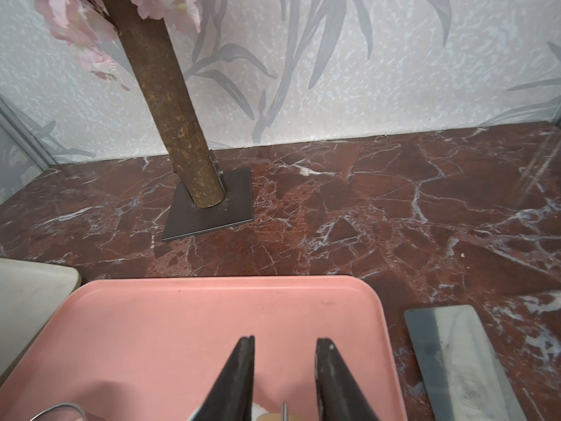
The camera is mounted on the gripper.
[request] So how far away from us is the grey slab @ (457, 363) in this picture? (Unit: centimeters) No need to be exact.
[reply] Looks like 20 cm.
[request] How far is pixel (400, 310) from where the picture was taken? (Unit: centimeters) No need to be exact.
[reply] Somewhere near 24 cm.
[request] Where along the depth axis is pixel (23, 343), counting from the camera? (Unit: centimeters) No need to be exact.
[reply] Pixel (23, 343) sits about 28 cm away.
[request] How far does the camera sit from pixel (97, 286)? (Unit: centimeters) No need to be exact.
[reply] About 31 cm from the camera.
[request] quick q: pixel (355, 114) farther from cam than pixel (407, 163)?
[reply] yes
